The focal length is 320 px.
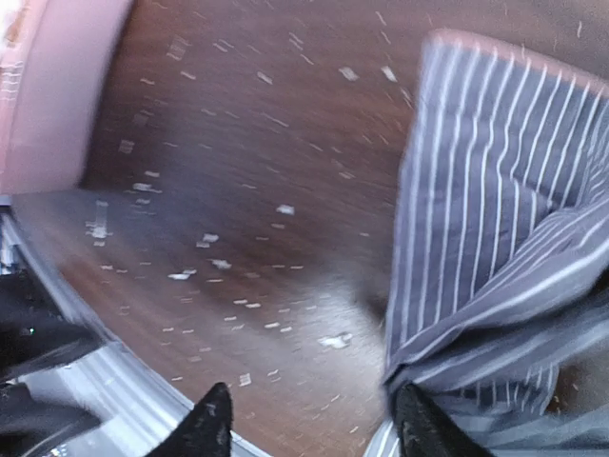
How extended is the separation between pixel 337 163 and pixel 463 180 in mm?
56

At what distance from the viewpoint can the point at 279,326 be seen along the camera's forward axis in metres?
0.16

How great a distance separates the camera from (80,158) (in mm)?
228

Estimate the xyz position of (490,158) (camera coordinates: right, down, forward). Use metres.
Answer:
(0.073, -0.027, 0.114)

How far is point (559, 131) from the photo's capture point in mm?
101

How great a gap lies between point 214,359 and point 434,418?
15.0 centimetres

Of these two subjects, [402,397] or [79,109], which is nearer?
[402,397]

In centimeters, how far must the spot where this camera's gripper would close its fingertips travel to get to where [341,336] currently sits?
5.7

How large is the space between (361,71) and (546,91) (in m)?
0.08

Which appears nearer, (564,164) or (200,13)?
(564,164)

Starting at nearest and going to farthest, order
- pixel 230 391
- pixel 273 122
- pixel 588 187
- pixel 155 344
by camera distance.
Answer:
pixel 588 187 < pixel 273 122 < pixel 230 391 < pixel 155 344

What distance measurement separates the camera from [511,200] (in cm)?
11.0

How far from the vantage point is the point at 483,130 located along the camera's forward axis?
11.5cm

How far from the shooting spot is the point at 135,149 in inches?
8.03

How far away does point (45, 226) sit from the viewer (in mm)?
291

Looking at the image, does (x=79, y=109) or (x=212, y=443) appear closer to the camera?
(x=212, y=443)

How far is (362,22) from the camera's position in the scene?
5.24 inches

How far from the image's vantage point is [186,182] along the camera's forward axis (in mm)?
182

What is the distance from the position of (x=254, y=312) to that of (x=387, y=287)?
7.3cm

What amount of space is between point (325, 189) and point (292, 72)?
6.3 cm

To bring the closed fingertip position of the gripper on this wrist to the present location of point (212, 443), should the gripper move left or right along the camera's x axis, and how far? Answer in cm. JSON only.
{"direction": "left", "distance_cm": 2.8}

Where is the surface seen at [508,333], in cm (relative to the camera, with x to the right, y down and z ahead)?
(6.4, 3.4, 8.6)

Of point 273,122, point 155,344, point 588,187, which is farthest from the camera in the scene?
point 155,344

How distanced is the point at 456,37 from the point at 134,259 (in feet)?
0.78

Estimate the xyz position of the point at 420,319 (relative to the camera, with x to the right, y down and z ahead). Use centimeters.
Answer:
(4.7, 3.9, 12.7)

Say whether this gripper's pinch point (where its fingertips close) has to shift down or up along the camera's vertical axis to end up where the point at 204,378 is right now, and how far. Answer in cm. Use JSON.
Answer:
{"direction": "down", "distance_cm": 4.5}

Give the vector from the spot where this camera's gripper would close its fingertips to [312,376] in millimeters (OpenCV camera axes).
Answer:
(0, 23, 63)
